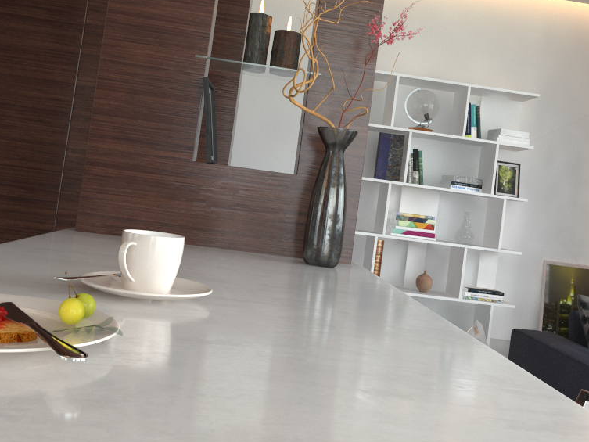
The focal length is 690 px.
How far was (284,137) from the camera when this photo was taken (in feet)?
15.7

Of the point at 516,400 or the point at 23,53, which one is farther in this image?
the point at 23,53

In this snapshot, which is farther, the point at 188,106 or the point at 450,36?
the point at 450,36

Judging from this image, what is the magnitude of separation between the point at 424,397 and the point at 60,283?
0.57 meters

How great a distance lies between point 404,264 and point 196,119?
3301mm

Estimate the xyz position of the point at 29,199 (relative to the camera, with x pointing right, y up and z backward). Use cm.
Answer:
(-114, 9, -300)

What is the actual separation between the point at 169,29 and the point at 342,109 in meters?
0.51

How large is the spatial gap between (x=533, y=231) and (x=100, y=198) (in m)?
3.86

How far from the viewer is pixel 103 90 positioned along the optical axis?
5.87ft

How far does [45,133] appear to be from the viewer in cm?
299

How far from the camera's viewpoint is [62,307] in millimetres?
667

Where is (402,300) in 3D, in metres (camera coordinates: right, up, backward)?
(0.20, -0.14, -1.27)

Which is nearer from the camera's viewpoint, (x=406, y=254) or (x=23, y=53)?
(x=23, y=53)

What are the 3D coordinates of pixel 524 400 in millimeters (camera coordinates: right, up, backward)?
(216, -168, -660)

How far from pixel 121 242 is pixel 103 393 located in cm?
45

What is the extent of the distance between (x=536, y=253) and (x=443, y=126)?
44.8 inches

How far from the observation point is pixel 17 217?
9.85 ft

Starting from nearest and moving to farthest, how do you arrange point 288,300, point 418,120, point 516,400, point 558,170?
point 516,400 < point 288,300 < point 418,120 < point 558,170

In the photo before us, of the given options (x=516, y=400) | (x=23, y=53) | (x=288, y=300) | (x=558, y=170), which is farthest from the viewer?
(x=558, y=170)

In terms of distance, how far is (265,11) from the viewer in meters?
1.87

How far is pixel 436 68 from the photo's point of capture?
4.85m

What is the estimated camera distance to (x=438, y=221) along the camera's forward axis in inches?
193

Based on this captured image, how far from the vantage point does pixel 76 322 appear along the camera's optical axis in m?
0.67
